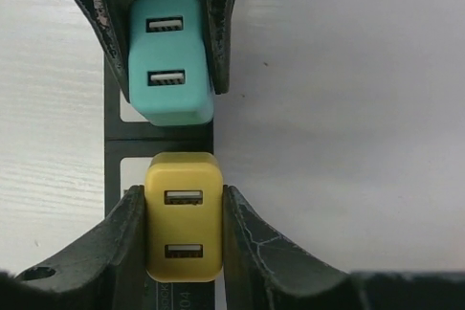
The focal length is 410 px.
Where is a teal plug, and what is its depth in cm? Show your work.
Pixel: (169, 83)
Opposite edges: (128, 63), (205, 57)
Apparent span = sqrt((205 - 128)^2 + (63 - 57)^2) = 77 px
Actual span ≈ 2.6 cm
Depth = focal length * actual span / apparent span = 410 * 2.6 / 77 = 13.8 cm
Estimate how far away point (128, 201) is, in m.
0.123
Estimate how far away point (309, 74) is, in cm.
21.9
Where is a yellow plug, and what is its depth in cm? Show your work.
Pixel: (184, 176)
Opposite edges: (183, 152), (183, 281)
Apparent span = 281 - 152 = 129 px
Actual span ≈ 4.3 cm
Depth = focal length * actual span / apparent span = 410 * 4.3 / 129 = 13.7 cm
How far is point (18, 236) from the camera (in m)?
0.237
